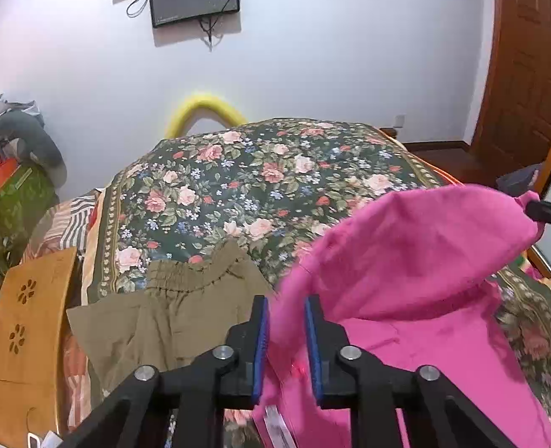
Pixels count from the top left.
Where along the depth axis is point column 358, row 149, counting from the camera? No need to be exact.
Somewhere near 551 mm.
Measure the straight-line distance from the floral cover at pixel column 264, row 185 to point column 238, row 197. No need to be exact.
Roughly 65 mm.
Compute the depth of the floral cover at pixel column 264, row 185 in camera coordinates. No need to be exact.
552 mm or so.
